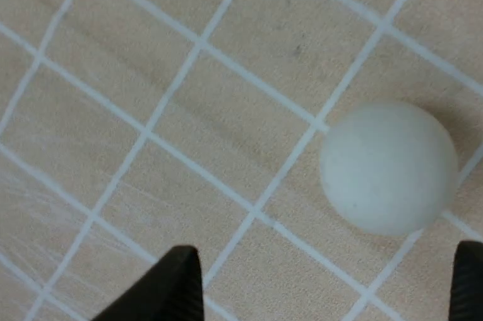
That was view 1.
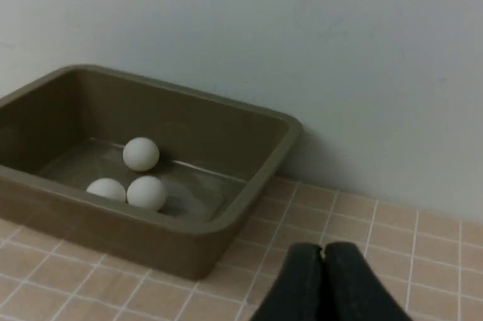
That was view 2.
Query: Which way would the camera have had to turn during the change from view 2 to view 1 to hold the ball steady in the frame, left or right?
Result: right
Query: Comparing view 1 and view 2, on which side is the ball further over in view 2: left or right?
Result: left
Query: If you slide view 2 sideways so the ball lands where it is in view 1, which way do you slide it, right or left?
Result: right
